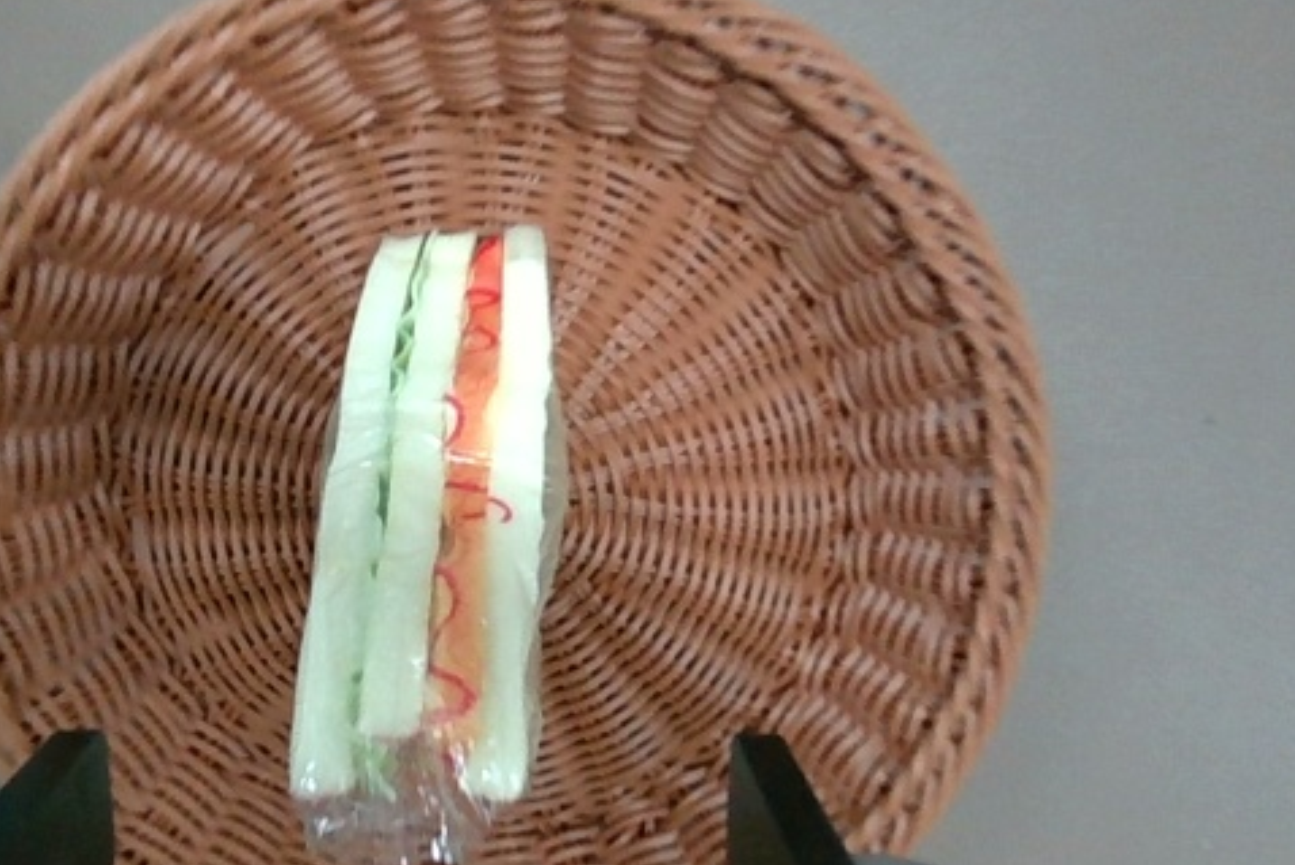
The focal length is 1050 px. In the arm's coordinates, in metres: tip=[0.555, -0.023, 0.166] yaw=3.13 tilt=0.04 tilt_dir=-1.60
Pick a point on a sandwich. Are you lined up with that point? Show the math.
Sandwich: pixel (432, 549)
Spot straight below the gripper: (444, 641)
Error right in the picture ~ -0.003 m
Error up in the picture ~ 0.016 m
Picture right, in the arm's axes = (cos(yaw), sin(yaw)) = (cos(3.13), sin(3.13)) = (-1.000, 0.012)
Picture up, in the arm's axes = (-sin(yaw), cos(yaw)) = (-0.012, -1.000)
Move = error right * picture right + error up * picture up = -0.003 * (-1.000, 0.012) + 0.016 * (-0.012, -1.000) = (0.003, -0.016) m
New position = tip + move = (0.555, -0.023) + (0.003, -0.016) = (0.558, -0.039) m
Distance to move = sqrt(0.003**2 + (-0.016)**2) = 0.016 m
Lined up (within 0.02 m)? 0.016 < 0.02, so yes
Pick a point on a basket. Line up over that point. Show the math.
Basket: pixel (827, 294)
Spot straight below the gripper: (444, 641)
Error right in the picture ~ 0.105 m
Error up in the picture ~ 0.067 m
Picture right, in the arm's axes = (cos(yaw), sin(yaw)) = (cos(3.13), sin(3.13)) = (-1.000, 0.012)
Picture up, in the arm's axes = (-sin(yaw), cos(yaw)) = (-0.012, -1.000)
Move = error right * picture right + error up * picture up = 0.105 * (-1.000, 0.012) + 0.067 * (-0.012, -1.000) = (-0.106, -0.066) m
New position = tip + move = (0.555, -0.023) + (-0.106, -0.066) = (0.449, -0.089) m
Distance to move = sqrt((-0.106)**2 + (-0.066)**2) = 0.125 m
Lined up before moving (within 0.02 m)? 0.125 >= 0.02, so no
